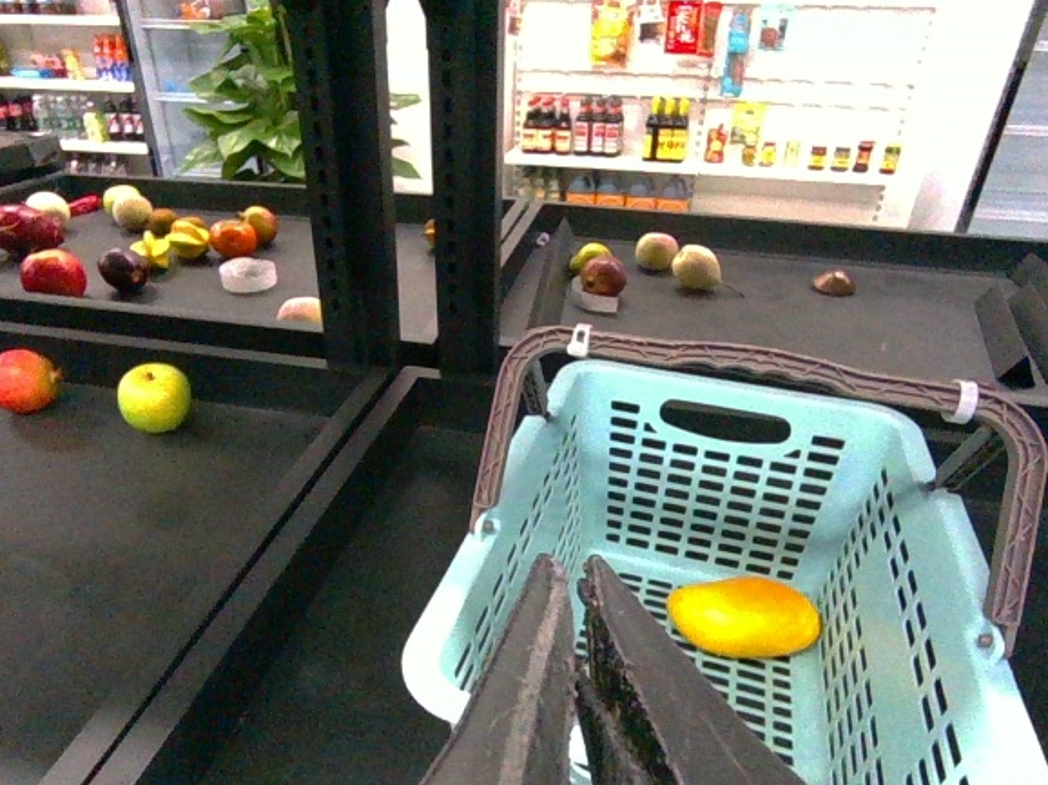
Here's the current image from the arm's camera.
where is the small yellow oval fruit at column 747, row 615 relative to the basket at column 679, row 477 in camera left/right, up/down, forward/back terms? Give it in cm.
3.7 cm right, 10.3 cm down, 7.3 cm back
With the gripper fingers opening to 10 cm, is the small yellow oval fruit at column 747, row 615 too wide to fit between them?
No
